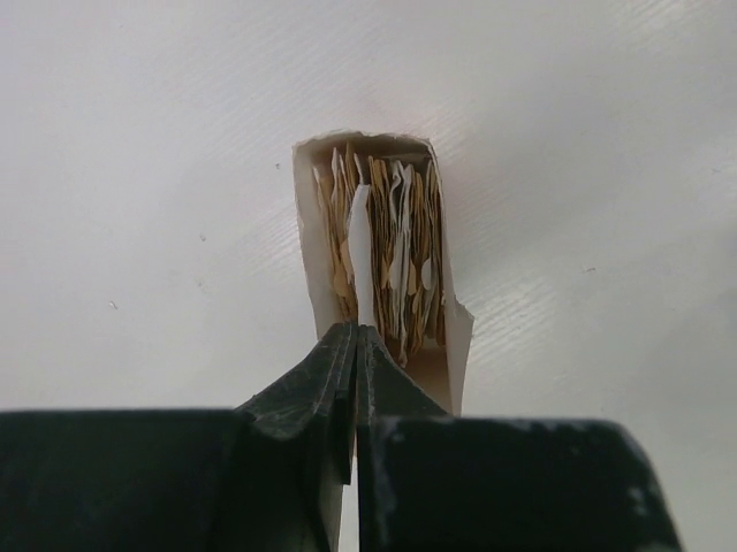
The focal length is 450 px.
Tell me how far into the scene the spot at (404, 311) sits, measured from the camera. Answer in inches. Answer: 8.0 in.
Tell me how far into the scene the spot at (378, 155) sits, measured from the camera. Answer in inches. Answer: 7.4 in.
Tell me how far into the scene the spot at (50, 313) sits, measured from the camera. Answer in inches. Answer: 13.6 in.
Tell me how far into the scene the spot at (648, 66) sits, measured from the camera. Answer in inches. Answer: 10.6 in.
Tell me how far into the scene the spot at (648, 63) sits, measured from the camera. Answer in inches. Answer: 10.6 in.
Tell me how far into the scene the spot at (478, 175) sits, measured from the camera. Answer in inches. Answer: 11.5 in.
